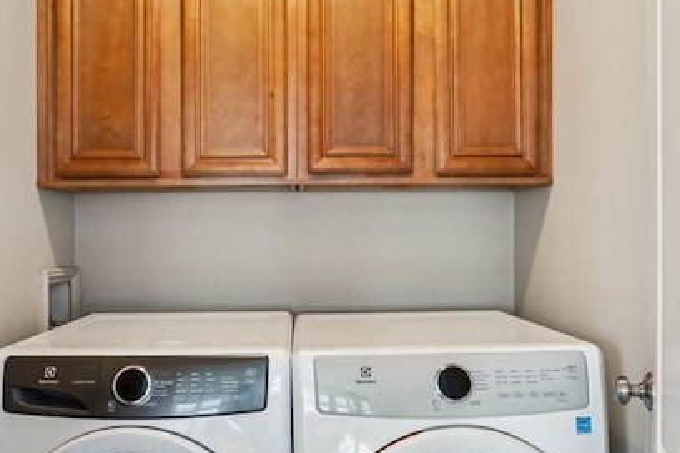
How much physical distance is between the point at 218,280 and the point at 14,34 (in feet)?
3.14

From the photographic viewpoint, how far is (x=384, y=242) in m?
2.02

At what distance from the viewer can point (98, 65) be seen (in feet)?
5.38

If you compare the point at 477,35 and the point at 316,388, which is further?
the point at 477,35

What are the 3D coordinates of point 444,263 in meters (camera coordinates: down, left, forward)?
(0.13, -0.36, 2.03)

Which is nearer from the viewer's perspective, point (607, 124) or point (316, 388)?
point (316, 388)

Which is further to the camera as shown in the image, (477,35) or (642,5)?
(477,35)

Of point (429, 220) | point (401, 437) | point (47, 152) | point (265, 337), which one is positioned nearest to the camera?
point (401, 437)

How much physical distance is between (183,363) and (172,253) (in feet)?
2.89

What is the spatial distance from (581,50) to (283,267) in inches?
43.3

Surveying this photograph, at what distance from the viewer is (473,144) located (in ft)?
5.70

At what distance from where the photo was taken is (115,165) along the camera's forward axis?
163cm

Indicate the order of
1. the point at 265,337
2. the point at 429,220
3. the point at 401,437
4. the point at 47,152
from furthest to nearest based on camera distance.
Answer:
the point at 429,220, the point at 47,152, the point at 265,337, the point at 401,437

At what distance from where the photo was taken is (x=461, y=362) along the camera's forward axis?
45.9 inches

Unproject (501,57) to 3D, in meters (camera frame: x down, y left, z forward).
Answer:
(-0.49, -0.47, 1.74)

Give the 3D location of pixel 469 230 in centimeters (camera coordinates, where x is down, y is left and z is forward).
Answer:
(2, -45, 205)

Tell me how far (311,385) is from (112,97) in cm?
106

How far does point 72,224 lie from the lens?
1.90 m

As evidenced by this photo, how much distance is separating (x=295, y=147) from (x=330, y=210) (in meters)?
0.38

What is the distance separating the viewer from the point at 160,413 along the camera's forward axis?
42.7 inches

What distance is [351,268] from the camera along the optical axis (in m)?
2.00

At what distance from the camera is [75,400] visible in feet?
3.58

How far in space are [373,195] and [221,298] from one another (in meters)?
0.64
